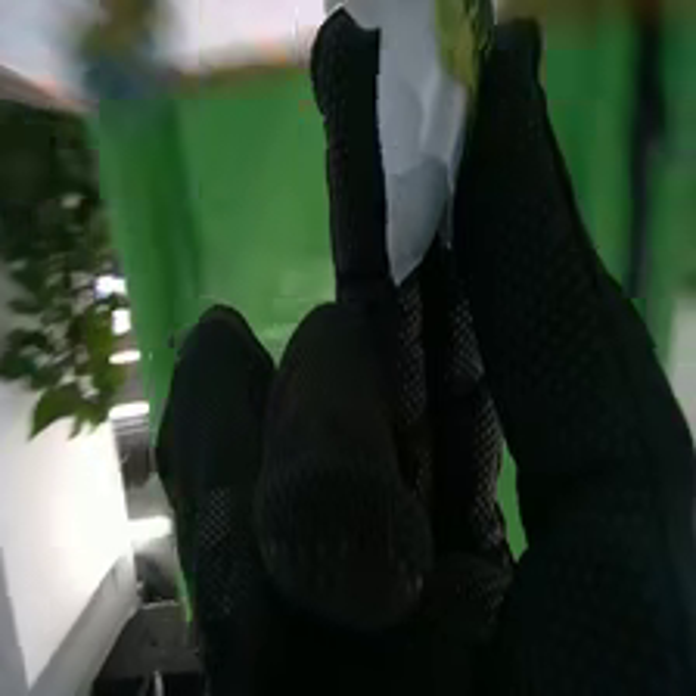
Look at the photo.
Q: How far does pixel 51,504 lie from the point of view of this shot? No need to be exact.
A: 245 centimeters.
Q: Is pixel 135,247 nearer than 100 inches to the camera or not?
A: Yes.
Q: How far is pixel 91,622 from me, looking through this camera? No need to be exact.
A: 272 centimeters.
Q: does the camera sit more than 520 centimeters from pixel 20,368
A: No.
